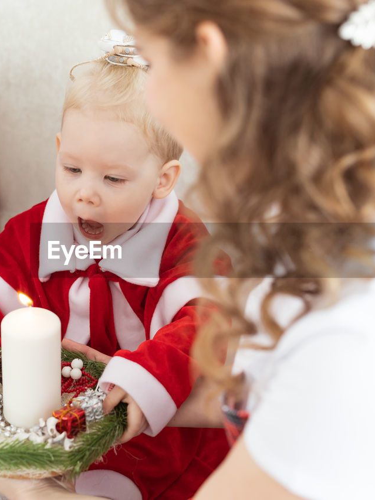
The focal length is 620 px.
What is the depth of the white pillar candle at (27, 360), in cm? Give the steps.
Endpoints: (31, 306), (30, 428)
True size ≈ 16.5 cm
Size in the image = √((31 - 30)² + (428 - 306)²) = 122 px
Depth = focal length × true size / size in the image = 620 × 16.5 / 122 = 83.9 cm
